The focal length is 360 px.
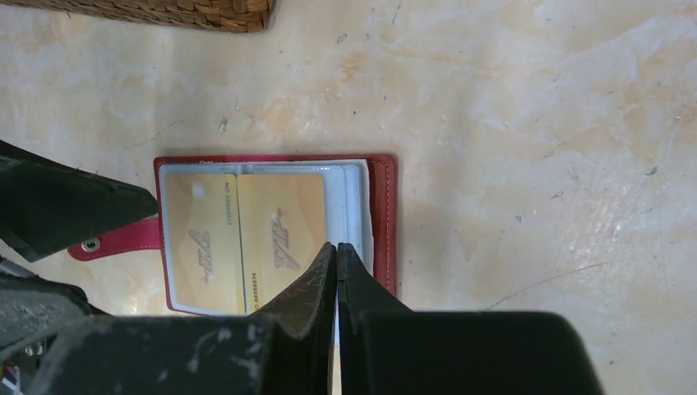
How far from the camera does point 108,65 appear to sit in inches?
9.34

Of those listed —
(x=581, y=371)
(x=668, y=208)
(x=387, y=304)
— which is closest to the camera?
(x=581, y=371)

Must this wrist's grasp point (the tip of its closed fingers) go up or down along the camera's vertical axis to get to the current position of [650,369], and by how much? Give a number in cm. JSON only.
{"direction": "down", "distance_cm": 4.9}

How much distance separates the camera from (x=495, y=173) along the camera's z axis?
0.513 feet

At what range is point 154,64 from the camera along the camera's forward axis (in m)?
0.222

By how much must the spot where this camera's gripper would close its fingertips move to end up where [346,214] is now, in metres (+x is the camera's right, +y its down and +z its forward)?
(0.003, -0.014, 0.023)

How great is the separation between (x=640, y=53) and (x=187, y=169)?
0.222 meters

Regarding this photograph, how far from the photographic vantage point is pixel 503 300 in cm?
16.3

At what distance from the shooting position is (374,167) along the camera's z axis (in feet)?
0.566

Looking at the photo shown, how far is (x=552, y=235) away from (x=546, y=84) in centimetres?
6.3

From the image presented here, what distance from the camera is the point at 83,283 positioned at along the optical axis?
284mm

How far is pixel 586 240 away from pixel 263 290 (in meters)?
0.161

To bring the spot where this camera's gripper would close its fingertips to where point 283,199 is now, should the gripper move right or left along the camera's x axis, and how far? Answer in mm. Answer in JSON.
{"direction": "left", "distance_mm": 30}

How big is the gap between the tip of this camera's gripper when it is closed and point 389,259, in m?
0.039

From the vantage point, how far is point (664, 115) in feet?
0.431

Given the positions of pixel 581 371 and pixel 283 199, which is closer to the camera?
pixel 581 371

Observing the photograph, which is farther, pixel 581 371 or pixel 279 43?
pixel 279 43

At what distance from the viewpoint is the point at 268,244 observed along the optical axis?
194 mm

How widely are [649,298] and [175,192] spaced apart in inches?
9.56

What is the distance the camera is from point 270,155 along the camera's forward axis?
199 mm

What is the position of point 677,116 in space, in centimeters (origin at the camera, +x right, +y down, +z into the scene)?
(12.2, -3.1, 13.0)

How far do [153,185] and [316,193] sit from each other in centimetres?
13.1

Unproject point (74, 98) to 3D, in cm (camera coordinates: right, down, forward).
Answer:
(-20.0, -7.4, 25.5)

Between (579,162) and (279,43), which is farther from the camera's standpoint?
(279,43)

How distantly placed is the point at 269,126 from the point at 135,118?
10.7cm

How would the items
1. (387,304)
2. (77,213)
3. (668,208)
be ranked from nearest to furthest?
(387,304) → (668,208) → (77,213)

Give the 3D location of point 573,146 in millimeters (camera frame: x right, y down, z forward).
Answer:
(92, -22, 144)
